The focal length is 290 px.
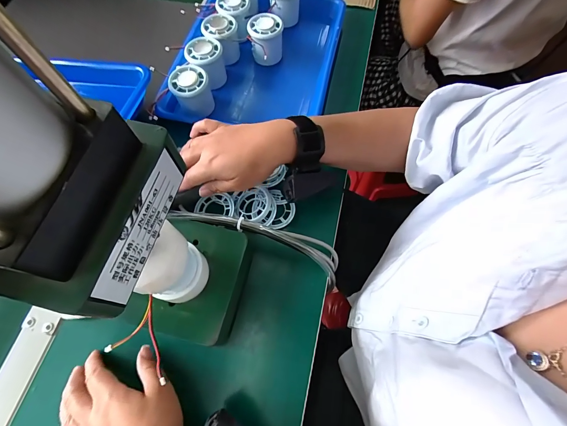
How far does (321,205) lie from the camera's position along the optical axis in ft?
1.30

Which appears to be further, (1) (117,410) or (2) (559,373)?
(1) (117,410)

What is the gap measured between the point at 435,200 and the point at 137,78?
42.2 cm

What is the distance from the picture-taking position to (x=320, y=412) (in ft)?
1.55

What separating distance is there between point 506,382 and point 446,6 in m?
0.58

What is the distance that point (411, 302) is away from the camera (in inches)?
11.15

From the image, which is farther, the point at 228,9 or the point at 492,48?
the point at 492,48

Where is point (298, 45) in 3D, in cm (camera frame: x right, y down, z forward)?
(2.8, -32.0, 55.9)

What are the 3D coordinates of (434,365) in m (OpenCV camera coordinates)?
(0.113, 0.114, 0.218)

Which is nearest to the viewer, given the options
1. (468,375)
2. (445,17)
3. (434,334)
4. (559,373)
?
(559,373)

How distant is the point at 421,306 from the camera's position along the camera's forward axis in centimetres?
27.2

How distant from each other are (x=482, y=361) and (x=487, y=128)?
0.20 meters

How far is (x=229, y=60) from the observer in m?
0.49

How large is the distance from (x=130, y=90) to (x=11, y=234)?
1.272ft

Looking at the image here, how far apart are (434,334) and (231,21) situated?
1.681ft

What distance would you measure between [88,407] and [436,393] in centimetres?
30.2

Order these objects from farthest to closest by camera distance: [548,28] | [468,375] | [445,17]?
[548,28] > [445,17] > [468,375]

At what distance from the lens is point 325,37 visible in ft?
1.93

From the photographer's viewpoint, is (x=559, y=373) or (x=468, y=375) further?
(x=468, y=375)

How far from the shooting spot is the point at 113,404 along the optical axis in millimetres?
263

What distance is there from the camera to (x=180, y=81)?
1.376 feet

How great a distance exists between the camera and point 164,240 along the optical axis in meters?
0.23

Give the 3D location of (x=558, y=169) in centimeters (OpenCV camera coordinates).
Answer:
(19.6, -3.1, 20.8)
